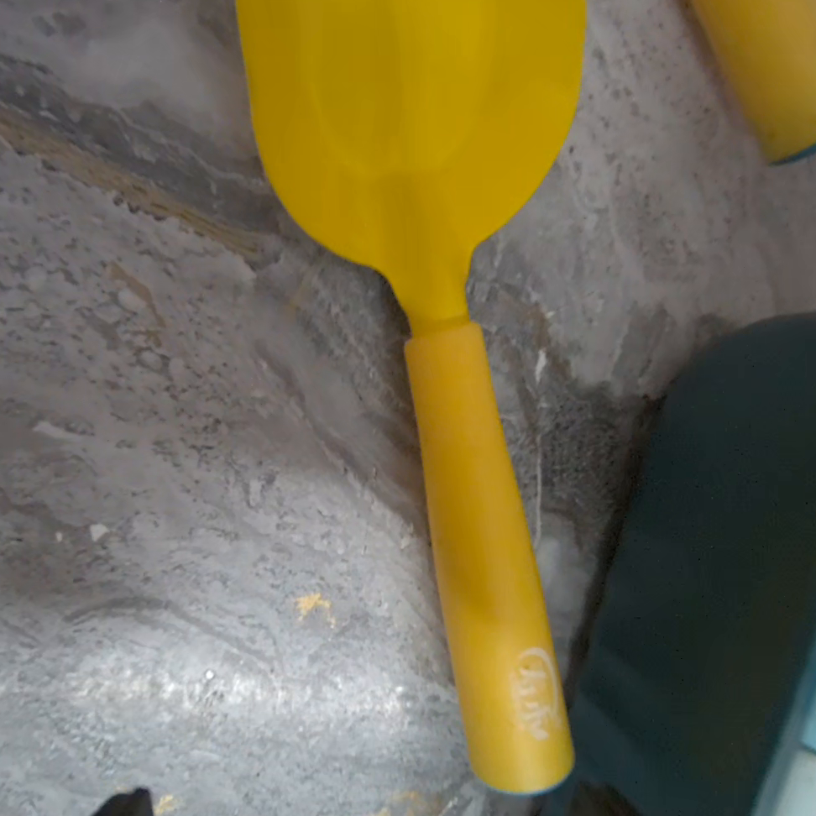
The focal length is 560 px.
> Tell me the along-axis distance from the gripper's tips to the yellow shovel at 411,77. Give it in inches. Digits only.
2.4
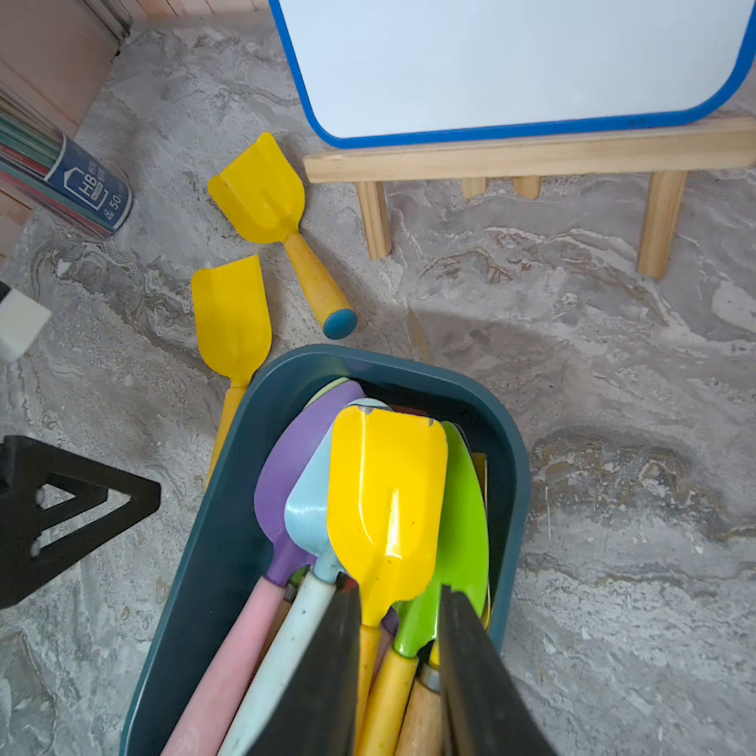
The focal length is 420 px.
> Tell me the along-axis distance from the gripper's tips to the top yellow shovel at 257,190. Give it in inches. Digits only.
13.2
